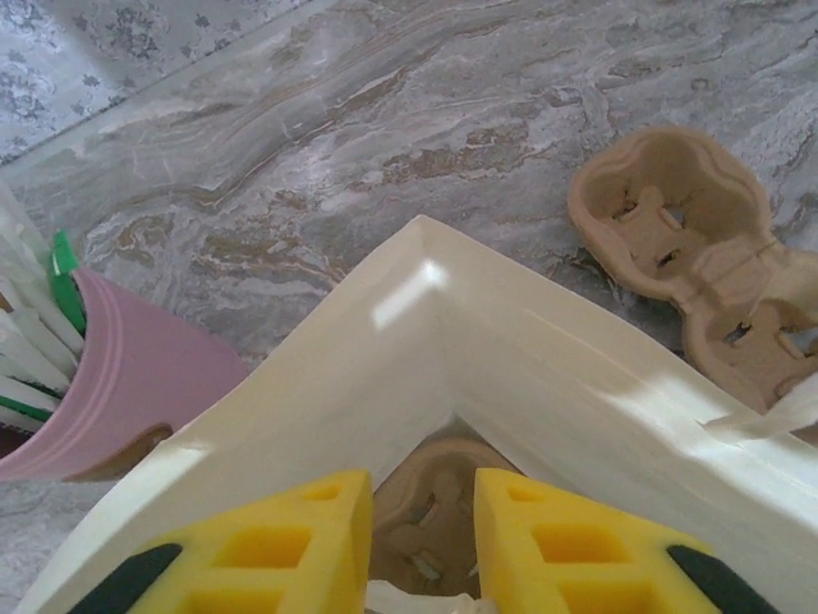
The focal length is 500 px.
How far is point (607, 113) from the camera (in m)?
0.394
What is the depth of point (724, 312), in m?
0.290
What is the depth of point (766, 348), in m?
0.312
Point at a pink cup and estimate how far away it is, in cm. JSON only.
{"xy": [151, 371], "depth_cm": 25.0}
